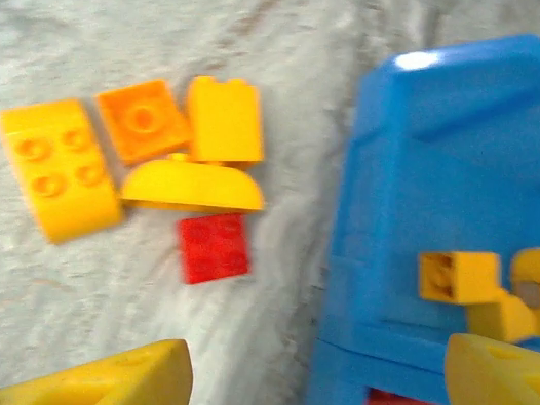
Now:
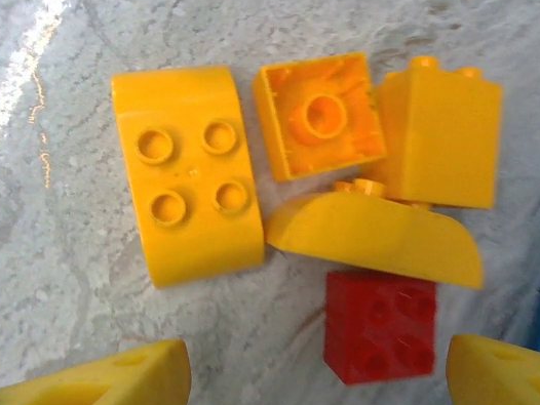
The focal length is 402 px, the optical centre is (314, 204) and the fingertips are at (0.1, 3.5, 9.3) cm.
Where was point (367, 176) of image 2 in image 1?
[177, 151]
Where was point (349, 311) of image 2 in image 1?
[188, 241]
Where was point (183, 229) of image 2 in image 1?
[58, 196]
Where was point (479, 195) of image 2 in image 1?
[251, 152]
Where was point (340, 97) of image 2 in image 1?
[155, 107]
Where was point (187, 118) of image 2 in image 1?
[51, 131]
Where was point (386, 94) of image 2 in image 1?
[189, 101]
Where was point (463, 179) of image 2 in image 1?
[238, 145]
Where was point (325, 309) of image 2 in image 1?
[179, 247]
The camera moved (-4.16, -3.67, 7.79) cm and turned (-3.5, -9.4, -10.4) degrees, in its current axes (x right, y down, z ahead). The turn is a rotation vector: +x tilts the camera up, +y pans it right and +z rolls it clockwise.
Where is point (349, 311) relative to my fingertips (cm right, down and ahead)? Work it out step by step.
In image 1: (188, 241)
Lens distortion: small
With the camera's turn undone = (188, 241) rotated by (3.5, 9.4, 10.4) degrees = (255, 199)
Shift in y = 199 - 311 = -112 px
Pixels from centre = 199 - 204 = -5 px
Depth = (focal length · move down - pixels from centre · move ahead) / shift = (402 · (-3.67) - (-5) · 7.79) / (-112) = (-1475.34 - (-38.95)) / (-112) = -1436.39 / (-112) = 12.8 cm
Right of the camera = (x - centre x) · depth / focal length = (349 - 314) · 12.8 / 402 = 1.1 cm
Down from the camera = (y - centre y) · depth / focal length = (311 - 204) · 12.8 / 402 = 3.4 cm
Offset = (right, down, depth) - fingertips = (1.1, 3.4, 12.8) - (0.1, 3.5, 9.3) = (1.0, -0.1, 3.5) cm
Would closing now pinch that exact spot? no
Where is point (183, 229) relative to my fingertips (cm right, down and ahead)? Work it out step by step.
In image 1: (58, 196)
Lens distortion: small
With the camera's turn undone = (58, 196) rotated by (3.5, 9.4, 10.4) degrees = (148, 136)
Shift in y = 136 - 229 = -93 px
Pixels from centre = 136 - 204 = -68 px
Depth = (focal length · move down - pixels from centre · move ahead) / shift = (402 · (-3.67) - (-68) · 7.79) / (-93) = (-1475.34 - (-529.72)) / (-93) = -945.62 / (-93) = 10.2 cm
Right of the camera = (x - centre x) · depth / focal length = (183 - 314) · 10.2 / 402 = -3.3 cm
Down from the camera = (y - centre y) · depth / focal length = (229 - 204) · 10.2 / 402 = 0.6 cm
Offset = (right, down, depth) - fingertips = (-3.3, 0.6, 10.2) - (0.1, 3.5, 9.3) = (-3.4, -2.9, 0.9) cm
Would closing now pinch that exact spot? no
